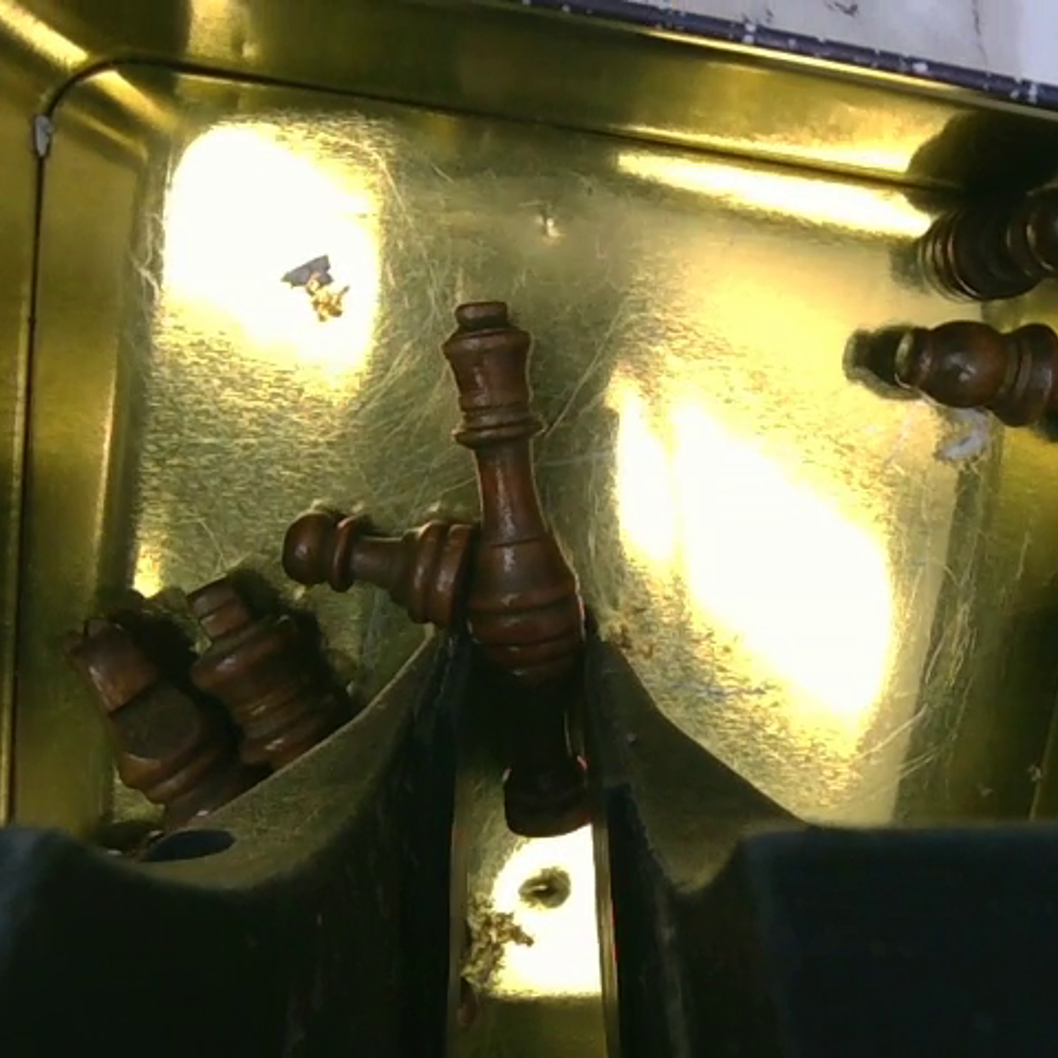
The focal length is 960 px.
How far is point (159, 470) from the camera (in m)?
0.15
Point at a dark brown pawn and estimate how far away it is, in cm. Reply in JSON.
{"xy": [411, 563], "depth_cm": 14.0}
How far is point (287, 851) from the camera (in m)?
0.07
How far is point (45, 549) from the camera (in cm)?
13.9
